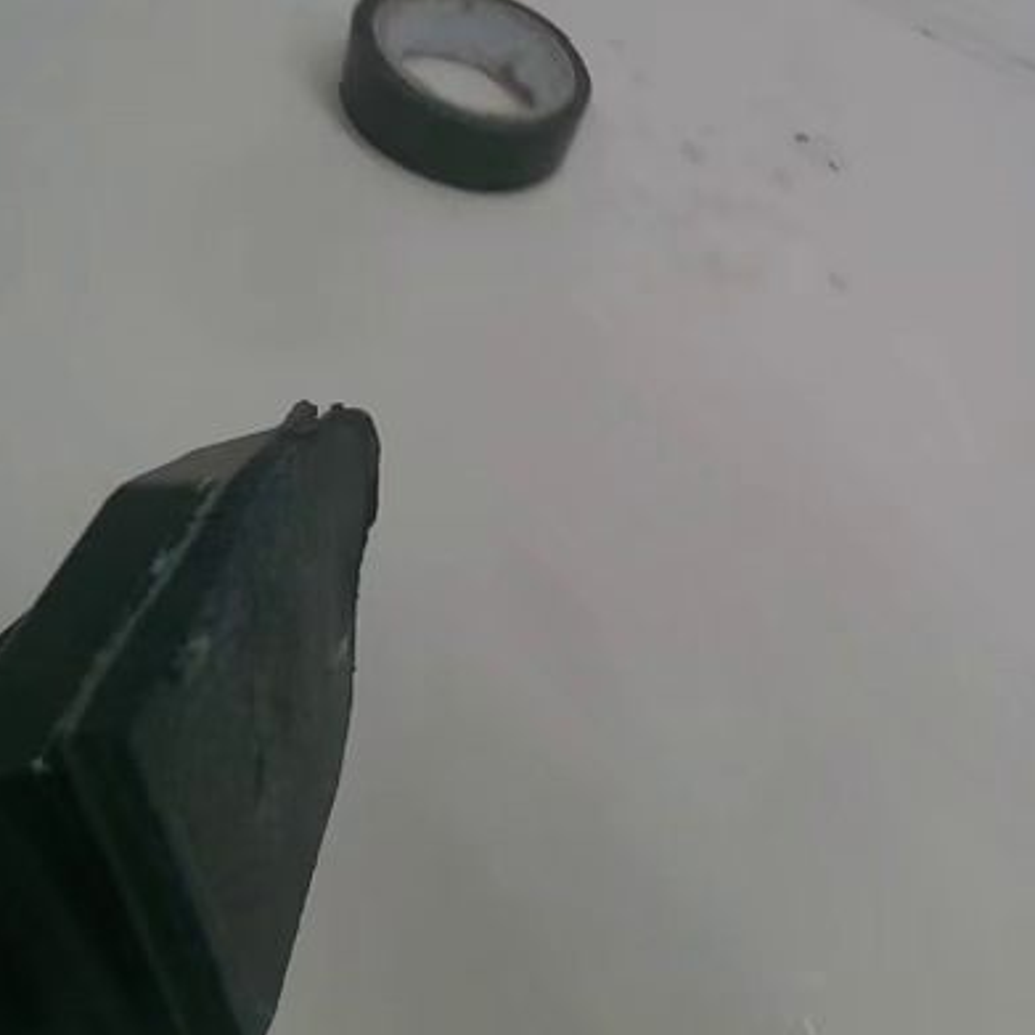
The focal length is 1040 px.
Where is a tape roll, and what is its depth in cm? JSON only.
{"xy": [467, 46], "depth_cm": 24.2}
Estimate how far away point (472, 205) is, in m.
0.23
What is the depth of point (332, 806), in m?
0.08
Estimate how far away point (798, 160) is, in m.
0.30
